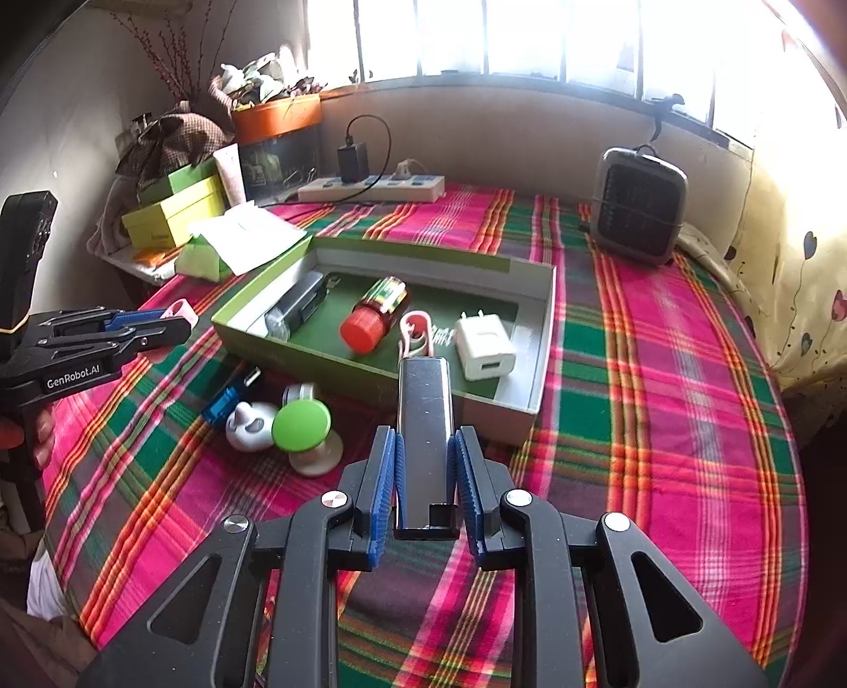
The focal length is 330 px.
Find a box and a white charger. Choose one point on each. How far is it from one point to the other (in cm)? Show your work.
Box: at (448, 282), depth ≈ 29.0 cm
White charger: at (486, 350), depth ≈ 20.2 cm
Gap in the image plane ≈ 6.5 cm
Depth gap = 29.0 − 20.2 = 8.8 cm
Distance = √(gap in the image plane² + depth gap²) = √(6.5² + 8.8²) = 10.9 cm
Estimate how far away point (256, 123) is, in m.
0.465
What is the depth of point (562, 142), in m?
0.443
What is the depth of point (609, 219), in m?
0.323
